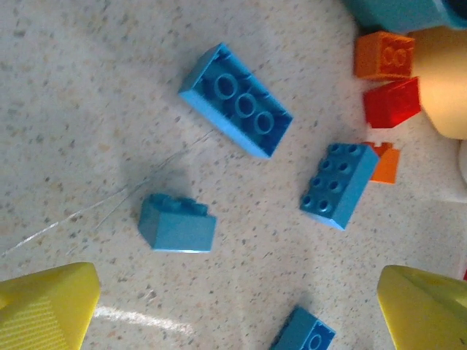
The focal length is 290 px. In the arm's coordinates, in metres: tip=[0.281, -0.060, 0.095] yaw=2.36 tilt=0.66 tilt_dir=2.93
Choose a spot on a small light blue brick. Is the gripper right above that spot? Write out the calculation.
Small light blue brick: pixel (176, 225)
Where the gripper would land: (177, 232)
Error right in the image: about 0.000 m
Error up in the image: about 0.004 m
Image right, in the arm's axes = (cos(yaw), sin(yaw)) = (cos(2.36), sin(2.36)) = (-0.710, 0.704)
Image up, in the arm's axes = (-sin(yaw), cos(yaw)) = (-0.704, -0.710)
Move = error right * image right + error up * image up = 0.000 * (-0.710, 0.704) + 0.004 * (-0.704, -0.710) = (-0.003, -0.003) m
Target = tip + move = (0.281, -0.060) + (-0.003, -0.003) = (0.278, -0.063) m
Length of the move = sqrt((-0.003)^2 + (-0.003)^2) = 0.004 m
Lined up (within 0.02 m)? 0.004 < 0.02, so yes
